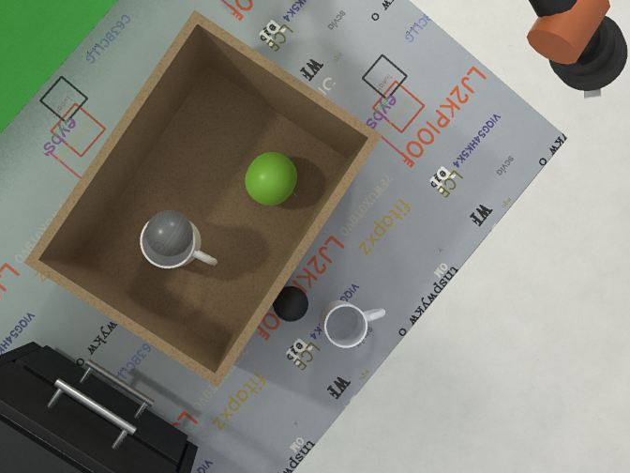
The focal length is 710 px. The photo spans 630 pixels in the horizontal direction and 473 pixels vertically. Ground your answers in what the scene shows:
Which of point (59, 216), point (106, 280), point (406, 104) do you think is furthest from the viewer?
point (406, 104)

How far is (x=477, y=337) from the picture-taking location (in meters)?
1.91

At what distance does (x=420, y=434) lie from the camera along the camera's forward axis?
1.89 meters

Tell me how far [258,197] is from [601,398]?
130.1 centimetres

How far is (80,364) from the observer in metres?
1.13

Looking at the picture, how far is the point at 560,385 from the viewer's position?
192.9cm

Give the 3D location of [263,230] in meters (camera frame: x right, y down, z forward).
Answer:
(-0.084, -0.010, 1.159)

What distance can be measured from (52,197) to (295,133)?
405 mm

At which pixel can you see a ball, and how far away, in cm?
[169,233], 98.0 cm

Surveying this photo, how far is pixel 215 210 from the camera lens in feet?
3.78

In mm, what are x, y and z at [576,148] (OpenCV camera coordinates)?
(708, -238, 1946)

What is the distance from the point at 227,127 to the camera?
3.796 feet

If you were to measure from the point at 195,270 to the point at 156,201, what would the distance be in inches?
5.08

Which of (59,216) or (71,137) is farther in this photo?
(71,137)

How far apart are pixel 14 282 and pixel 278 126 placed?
1.619 ft

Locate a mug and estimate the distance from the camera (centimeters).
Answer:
(346, 323), 116.6 centimeters

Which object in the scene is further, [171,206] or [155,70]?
[171,206]

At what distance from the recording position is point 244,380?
115.4 cm

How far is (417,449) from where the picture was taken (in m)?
1.89
